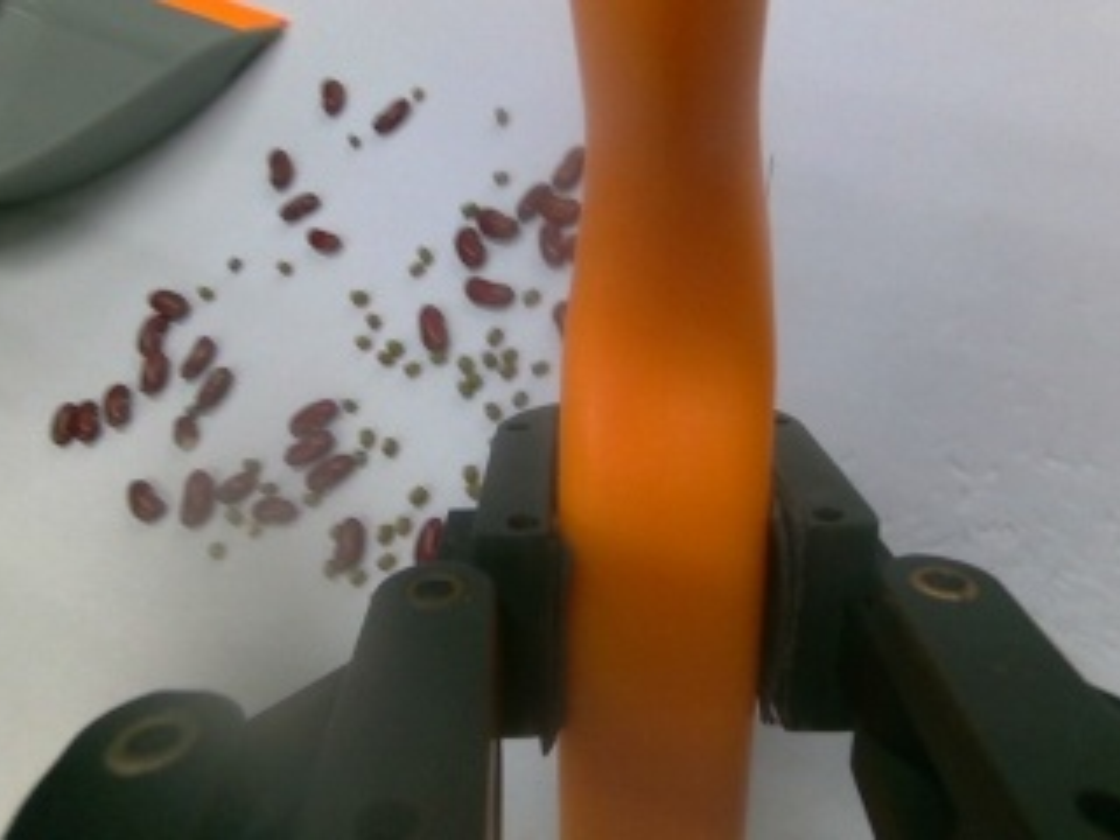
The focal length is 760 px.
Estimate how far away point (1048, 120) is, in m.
0.216
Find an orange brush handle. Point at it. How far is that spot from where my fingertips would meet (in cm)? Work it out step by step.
Where the fingertips would meet: at (633, 463), depth ≈ 11.2 cm
Orange brush handle: at (670, 341), depth ≈ 7.9 cm
Ahead = object depth - fingertip depth = 7.9 - 11.2 = -3.3 cm
Right of the fingertips ≈ 0.1 cm
Down from the fingertips ≈ -1.5 cm
Distance = √(ahead² + right² + down²) = √((-3.3)² + 0.1² + (-1.5)²) = 3.6 cm
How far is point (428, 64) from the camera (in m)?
0.288
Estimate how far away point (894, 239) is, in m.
0.213
